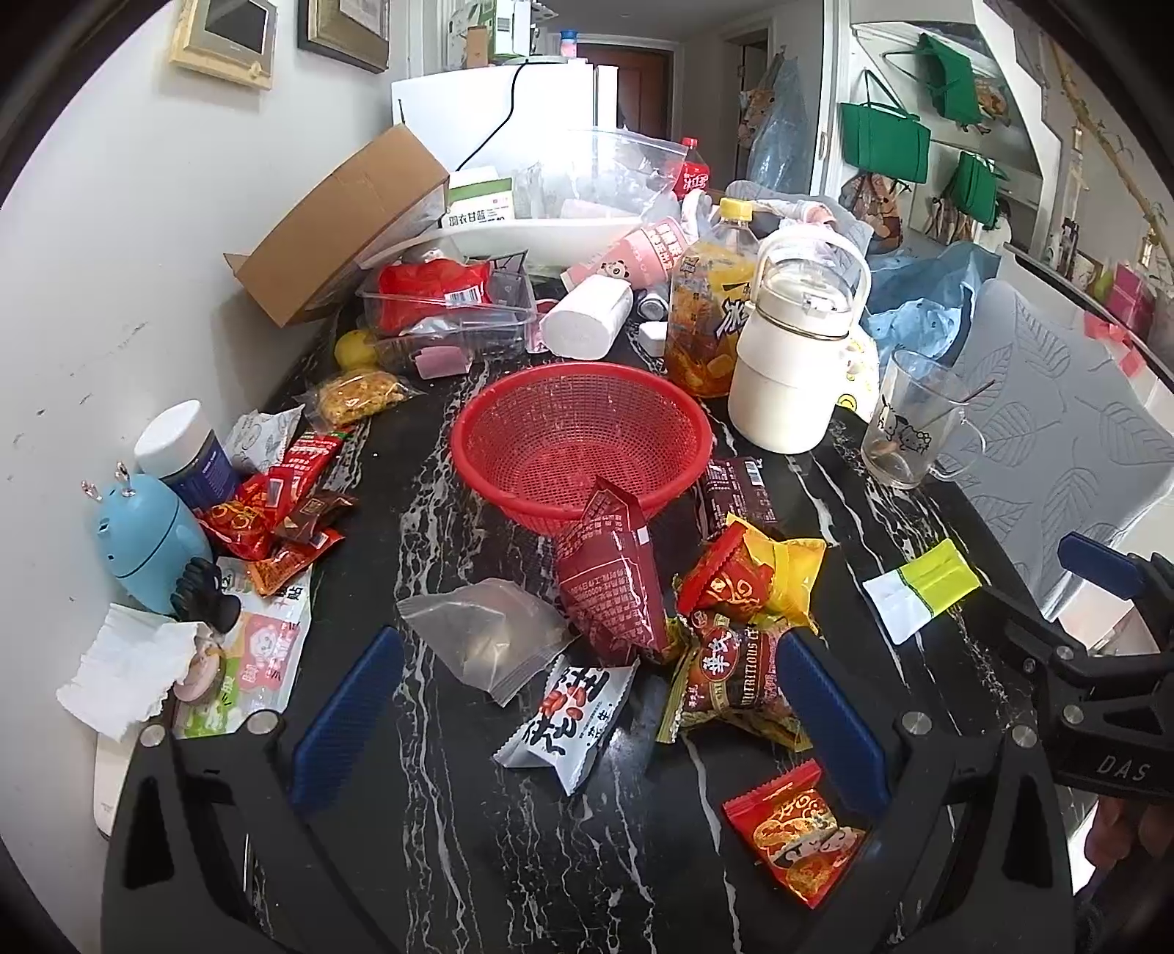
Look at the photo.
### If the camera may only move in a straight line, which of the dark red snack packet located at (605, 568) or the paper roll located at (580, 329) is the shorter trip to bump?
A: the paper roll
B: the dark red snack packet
B

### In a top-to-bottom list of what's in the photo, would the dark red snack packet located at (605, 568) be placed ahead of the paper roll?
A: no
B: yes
A

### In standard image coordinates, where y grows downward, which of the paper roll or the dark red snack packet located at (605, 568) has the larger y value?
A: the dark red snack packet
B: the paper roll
A

